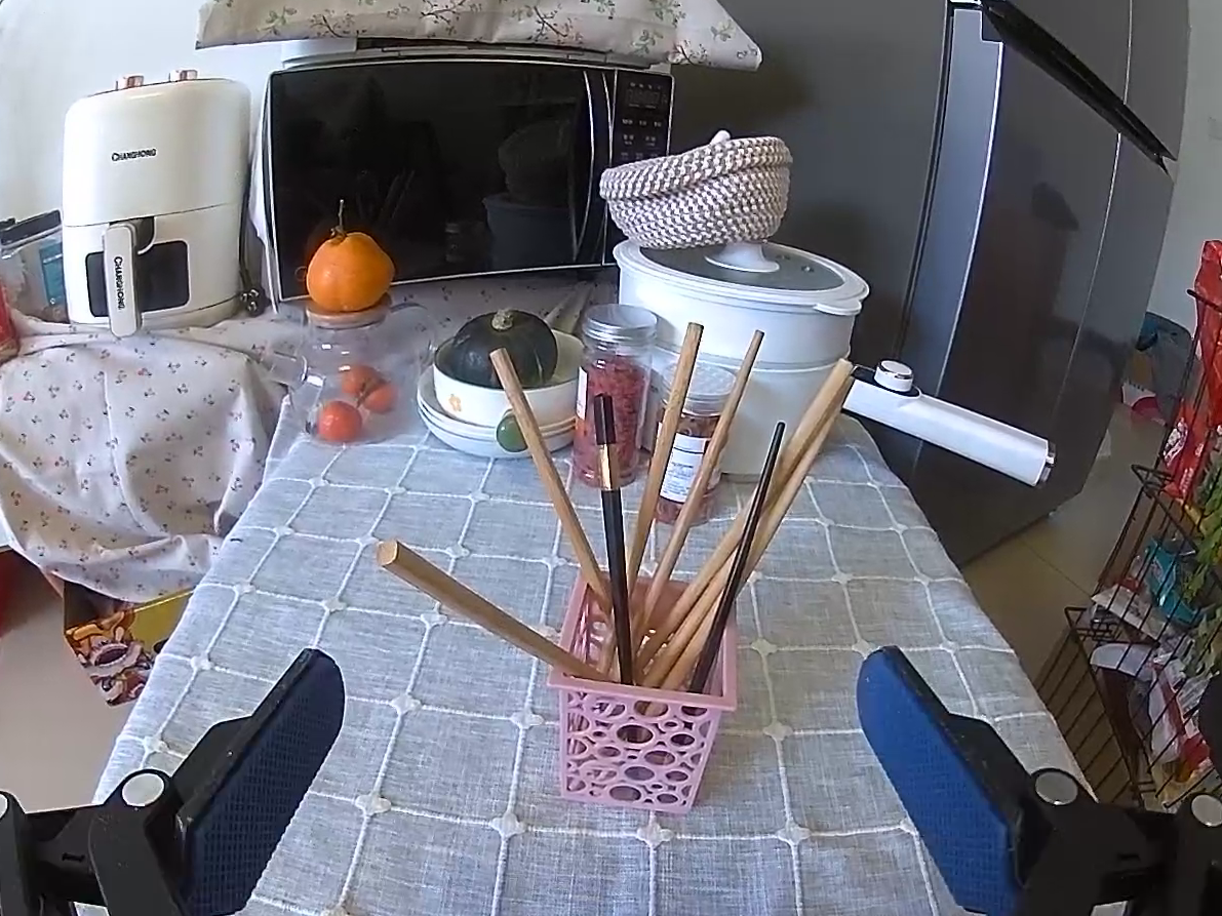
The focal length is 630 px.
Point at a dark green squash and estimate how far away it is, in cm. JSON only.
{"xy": [533, 349], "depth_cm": 55.7}
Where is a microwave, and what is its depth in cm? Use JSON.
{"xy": [470, 159], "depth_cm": 58.8}
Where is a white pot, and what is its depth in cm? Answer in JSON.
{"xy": [789, 293], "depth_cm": 46.1}
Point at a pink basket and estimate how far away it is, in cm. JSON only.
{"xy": [635, 743], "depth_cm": 26.5}
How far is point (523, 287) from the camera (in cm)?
70.9
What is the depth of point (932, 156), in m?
0.542
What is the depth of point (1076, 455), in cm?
100.1
